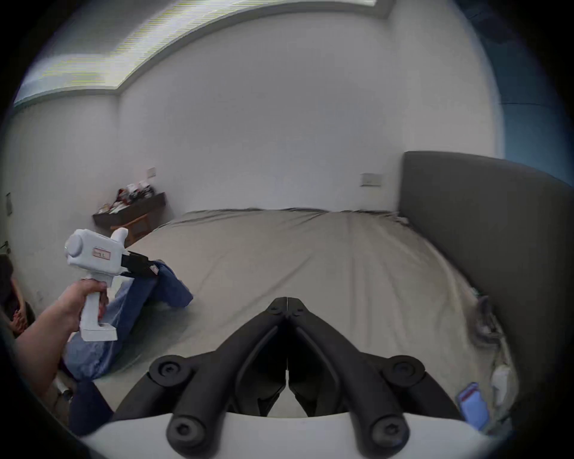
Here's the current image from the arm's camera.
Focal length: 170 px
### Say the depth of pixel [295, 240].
Approximately 89.8 cm

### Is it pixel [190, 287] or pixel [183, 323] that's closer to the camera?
Pixel [183, 323]

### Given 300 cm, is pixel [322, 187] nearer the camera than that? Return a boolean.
True

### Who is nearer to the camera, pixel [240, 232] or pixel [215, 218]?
Pixel [240, 232]

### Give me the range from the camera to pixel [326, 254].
Approximately 75.6 cm

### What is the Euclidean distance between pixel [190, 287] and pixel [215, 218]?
Approximately 82.7 cm

